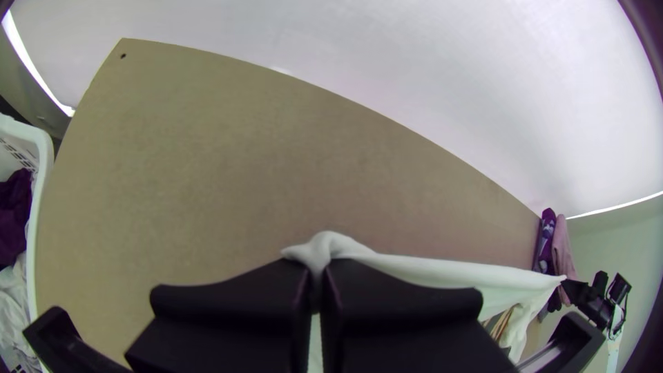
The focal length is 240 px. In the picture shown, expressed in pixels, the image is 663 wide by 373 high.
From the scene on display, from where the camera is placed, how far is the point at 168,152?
0.172m

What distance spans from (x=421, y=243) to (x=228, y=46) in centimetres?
31.9

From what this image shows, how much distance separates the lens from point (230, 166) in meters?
0.190

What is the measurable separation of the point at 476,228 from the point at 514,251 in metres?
0.189

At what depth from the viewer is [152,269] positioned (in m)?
0.151

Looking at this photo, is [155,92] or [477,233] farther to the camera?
[477,233]

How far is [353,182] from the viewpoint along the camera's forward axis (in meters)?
0.231

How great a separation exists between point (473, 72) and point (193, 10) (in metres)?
0.317

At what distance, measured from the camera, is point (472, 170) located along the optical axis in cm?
32.1

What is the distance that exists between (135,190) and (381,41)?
0.269 m

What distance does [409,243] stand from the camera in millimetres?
244

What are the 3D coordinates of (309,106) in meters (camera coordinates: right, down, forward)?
(-0.006, -0.085, 0.229)

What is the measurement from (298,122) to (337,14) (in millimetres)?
116

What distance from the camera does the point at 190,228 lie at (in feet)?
0.556

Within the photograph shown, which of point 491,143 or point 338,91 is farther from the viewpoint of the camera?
point 491,143

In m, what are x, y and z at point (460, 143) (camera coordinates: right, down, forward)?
(0.234, -0.077, 0.328)

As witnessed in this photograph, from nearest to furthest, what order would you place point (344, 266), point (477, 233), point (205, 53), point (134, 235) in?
point (344, 266), point (134, 235), point (205, 53), point (477, 233)

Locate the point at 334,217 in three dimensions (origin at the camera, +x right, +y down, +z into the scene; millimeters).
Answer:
(18, 25, 217)

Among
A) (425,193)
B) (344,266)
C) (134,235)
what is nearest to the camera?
(344,266)

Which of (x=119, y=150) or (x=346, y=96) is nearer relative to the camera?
(x=119, y=150)

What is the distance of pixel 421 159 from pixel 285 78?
187mm

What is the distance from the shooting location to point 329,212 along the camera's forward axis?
8.48 inches

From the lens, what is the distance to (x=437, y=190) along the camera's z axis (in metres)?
0.277
